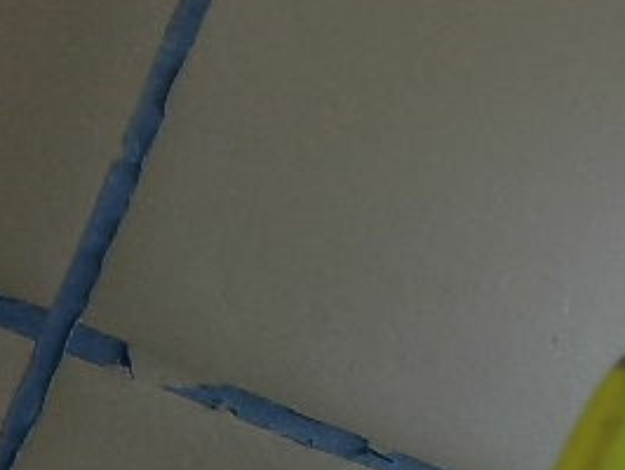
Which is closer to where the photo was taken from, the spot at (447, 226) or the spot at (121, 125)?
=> the spot at (121, 125)
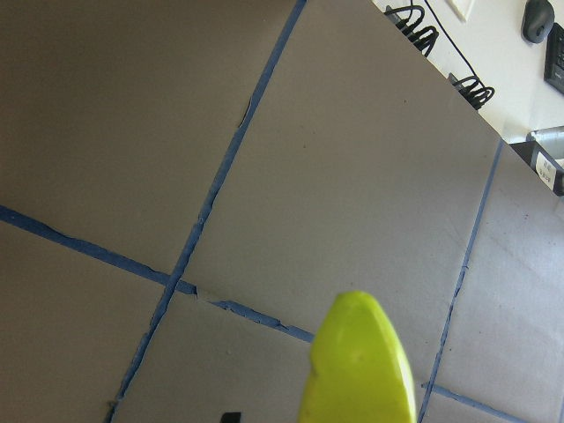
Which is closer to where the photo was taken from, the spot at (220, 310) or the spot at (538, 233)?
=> the spot at (220, 310)
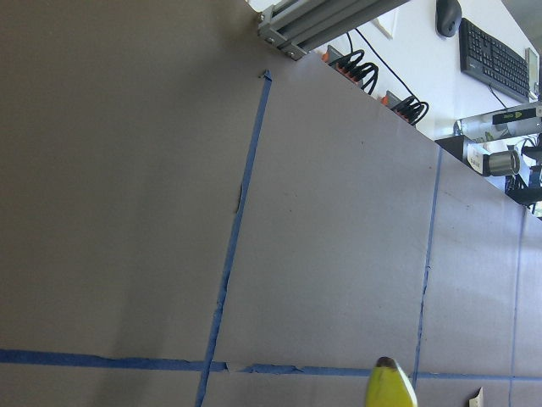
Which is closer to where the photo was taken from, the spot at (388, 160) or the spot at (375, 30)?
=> the spot at (388, 160)
